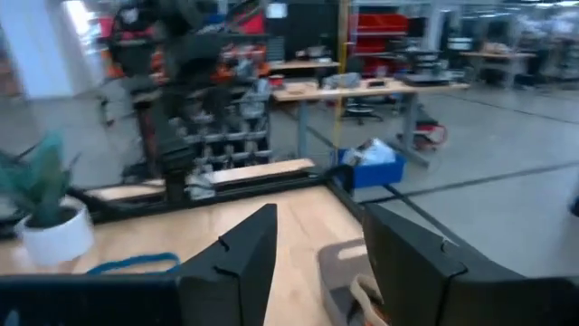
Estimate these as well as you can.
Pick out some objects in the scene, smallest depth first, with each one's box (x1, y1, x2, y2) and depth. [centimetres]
1. potted green plant: [0, 133, 94, 265], 49.4 cm
2. blue strap: [86, 252, 180, 274], 52.2 cm
3. wooden workbench: [0, 160, 362, 326], 62.9 cm
4. blue plastic bin: [337, 149, 406, 188], 248.5 cm
5. wooden workbench: [273, 78, 468, 101], 253.3 cm
6. red can: [269, 74, 284, 89], 262.1 cm
7. black office chair: [341, 56, 384, 125], 442.9 cm
8. wooden workbench: [270, 61, 339, 71], 458.3 cm
9. red storage bin: [350, 14, 408, 33], 475.6 cm

